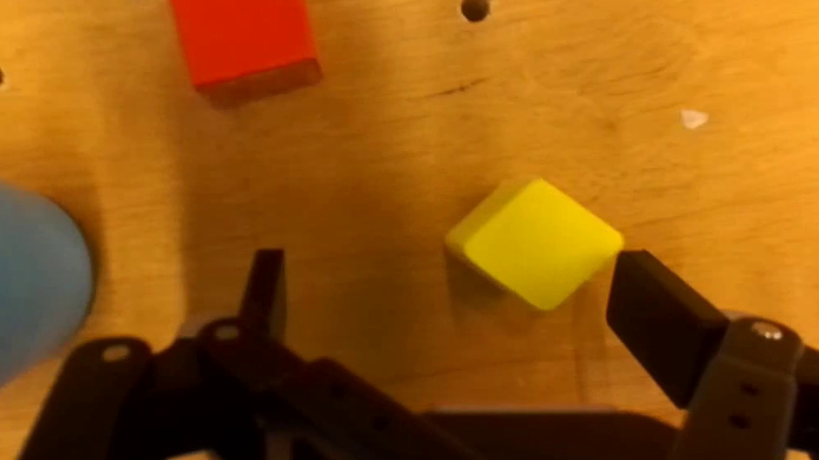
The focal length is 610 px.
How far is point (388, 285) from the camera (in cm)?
20.0
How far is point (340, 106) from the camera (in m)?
0.20
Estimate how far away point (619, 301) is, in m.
0.16
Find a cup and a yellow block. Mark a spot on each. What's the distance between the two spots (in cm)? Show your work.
Cup: at (7, 257), depth ≈ 14.3 cm
Yellow block: at (541, 245), depth ≈ 16.9 cm
Gap across the image ≈ 13.5 cm
Depth gap = 16.9 - 14.3 = 2.6 cm
Distance = √(gap across the image² + depth gap²) = √(13.5² + 2.6²) = 13.7 cm
